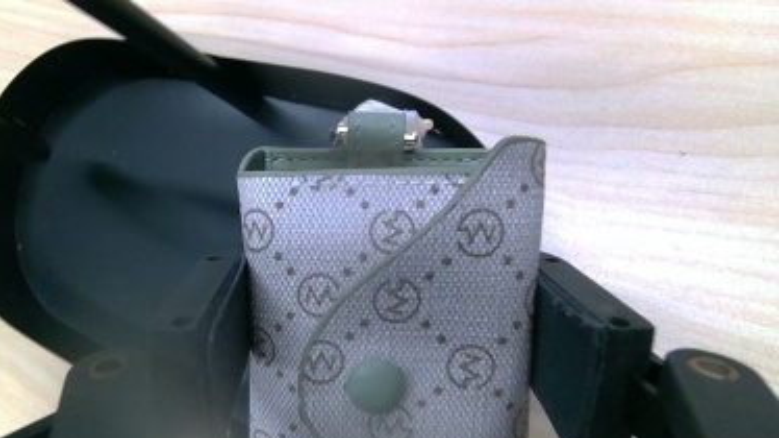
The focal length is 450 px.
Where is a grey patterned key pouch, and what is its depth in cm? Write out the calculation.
Pixel: (390, 232)
Opposite edges: (253, 306), (530, 306)
Apparent span = 530 - 253 = 277 px
Real span ≈ 4.8 cm
Depth = focal length · real span / apparent span = 450 · 4.8 / 277 = 7.8 cm
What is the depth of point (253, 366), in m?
0.086
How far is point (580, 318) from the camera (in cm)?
6.8
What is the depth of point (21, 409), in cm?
25.5
